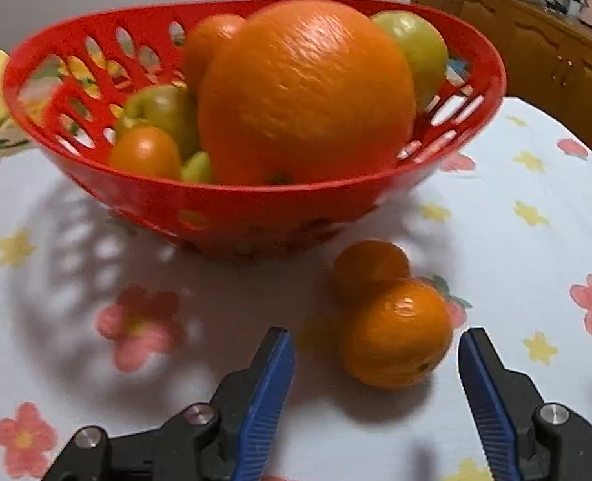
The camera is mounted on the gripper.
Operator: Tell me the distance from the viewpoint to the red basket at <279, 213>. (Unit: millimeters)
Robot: Roughly 117 millimeters.
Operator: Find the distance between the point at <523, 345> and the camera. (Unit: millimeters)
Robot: Roughly 168 millimeters.
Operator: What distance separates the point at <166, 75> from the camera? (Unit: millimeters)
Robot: Roughly 248 millimeters.
